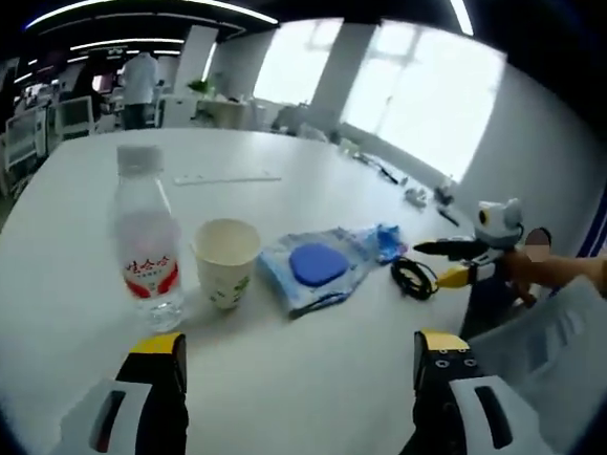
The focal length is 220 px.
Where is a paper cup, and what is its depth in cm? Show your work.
Location: (225, 247)
Edge pixels: (209, 299), (235, 219)
Size in pixels = sqrt((235 - 209)**2 + (299 - 219)**2) = 84 px
Actual size ~ 8.9 cm
Distance from the camera = focal length * actual size / size in pixels = 220 * 8.9 / 84 = 23.3 cm
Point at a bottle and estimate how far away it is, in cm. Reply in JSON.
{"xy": [144, 224], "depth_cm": 11.7}
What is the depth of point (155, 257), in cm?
13.1
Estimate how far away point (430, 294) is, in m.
0.353
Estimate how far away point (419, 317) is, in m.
0.316
